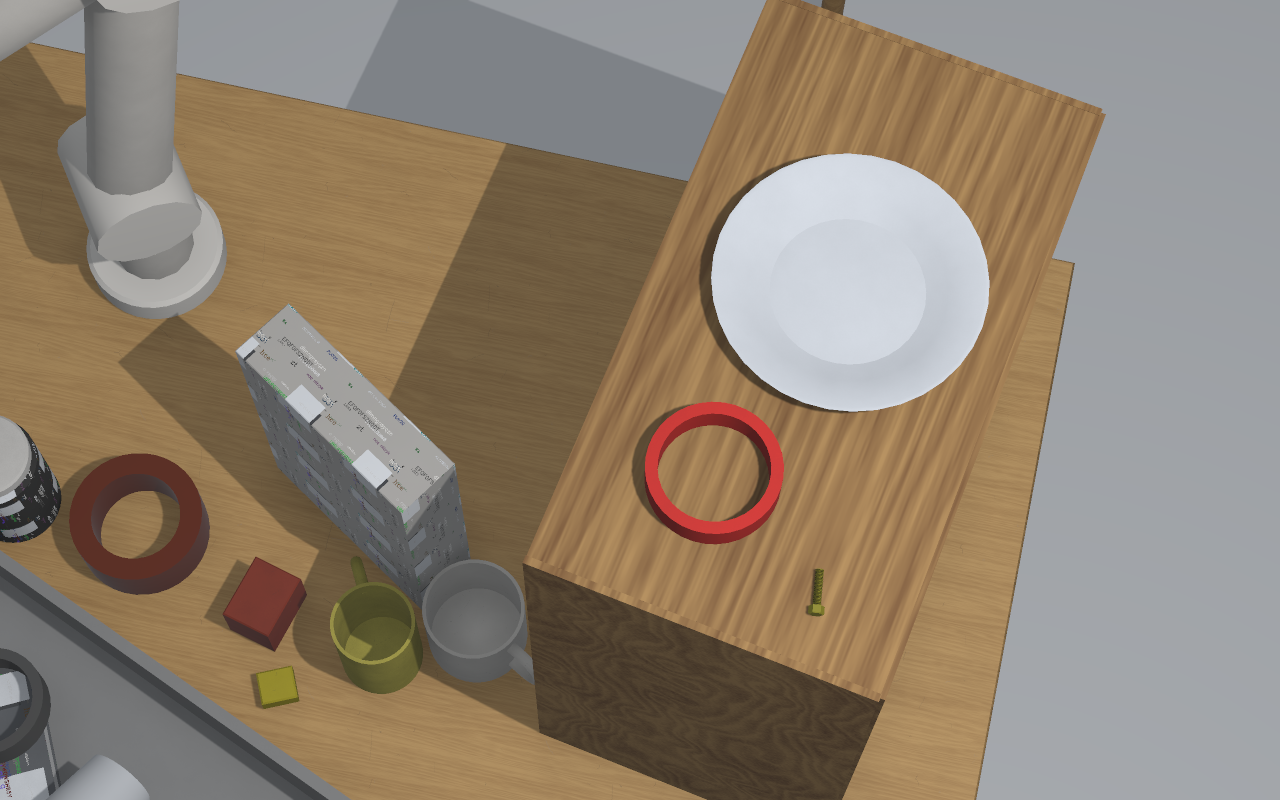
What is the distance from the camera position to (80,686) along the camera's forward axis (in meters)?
2.270

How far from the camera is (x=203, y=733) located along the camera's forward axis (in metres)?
2.258

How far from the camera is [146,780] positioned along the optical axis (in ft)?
7.362

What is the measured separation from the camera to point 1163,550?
10.478 feet

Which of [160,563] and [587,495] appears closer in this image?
[587,495]

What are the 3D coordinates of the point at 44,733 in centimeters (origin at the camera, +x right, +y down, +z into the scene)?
(-50.0, 28.0, 223.6)

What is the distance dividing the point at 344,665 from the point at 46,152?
0.577 meters

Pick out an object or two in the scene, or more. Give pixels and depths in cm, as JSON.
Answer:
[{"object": "bolt", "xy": [817, 594], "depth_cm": 176.6}]

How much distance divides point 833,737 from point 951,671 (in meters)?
0.427

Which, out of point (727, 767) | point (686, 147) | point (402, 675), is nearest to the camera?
point (727, 767)

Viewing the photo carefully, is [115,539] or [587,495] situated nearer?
[587,495]

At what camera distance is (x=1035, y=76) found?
340.5 cm

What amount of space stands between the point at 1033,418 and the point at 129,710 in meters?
0.829

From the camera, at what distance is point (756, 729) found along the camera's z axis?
1950 millimetres

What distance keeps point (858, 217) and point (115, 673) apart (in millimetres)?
815

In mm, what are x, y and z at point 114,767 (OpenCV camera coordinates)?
(-426, 298, 2158)

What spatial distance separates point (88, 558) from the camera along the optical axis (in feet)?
7.421

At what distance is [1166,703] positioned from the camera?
10.271 feet
